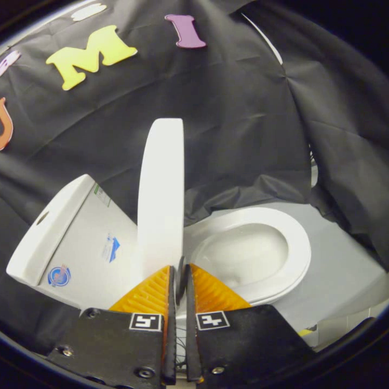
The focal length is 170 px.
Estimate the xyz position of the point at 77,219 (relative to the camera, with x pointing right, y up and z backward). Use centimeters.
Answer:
(-25.1, -6.2, -30.9)

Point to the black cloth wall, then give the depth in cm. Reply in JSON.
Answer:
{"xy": [238, 118], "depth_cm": 85.2}

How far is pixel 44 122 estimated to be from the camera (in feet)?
1.785

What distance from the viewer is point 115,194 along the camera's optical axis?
98.5 cm

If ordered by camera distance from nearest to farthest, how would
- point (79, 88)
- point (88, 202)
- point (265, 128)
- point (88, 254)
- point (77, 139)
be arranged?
1. point (88, 254)
2. point (88, 202)
3. point (79, 88)
4. point (77, 139)
5. point (265, 128)

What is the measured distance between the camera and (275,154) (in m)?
0.956

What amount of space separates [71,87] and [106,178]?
2.045 ft

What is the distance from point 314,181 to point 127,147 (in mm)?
1259

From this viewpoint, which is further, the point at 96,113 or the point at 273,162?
the point at 273,162

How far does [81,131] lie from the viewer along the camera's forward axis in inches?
26.27

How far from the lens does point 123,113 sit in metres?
0.696

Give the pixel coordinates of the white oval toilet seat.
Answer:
(292, 243)

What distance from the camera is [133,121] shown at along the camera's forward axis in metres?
0.737

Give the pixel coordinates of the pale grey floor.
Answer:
(346, 270)

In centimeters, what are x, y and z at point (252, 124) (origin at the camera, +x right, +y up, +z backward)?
(33.1, 44.3, -85.7)

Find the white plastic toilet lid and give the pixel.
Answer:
[162,200]

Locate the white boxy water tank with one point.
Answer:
(70, 243)

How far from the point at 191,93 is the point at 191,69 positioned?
150mm

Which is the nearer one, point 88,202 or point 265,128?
point 88,202

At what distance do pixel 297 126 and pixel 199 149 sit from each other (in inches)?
22.75

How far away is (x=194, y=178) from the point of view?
107.0 cm

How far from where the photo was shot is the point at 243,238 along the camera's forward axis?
0.453 m
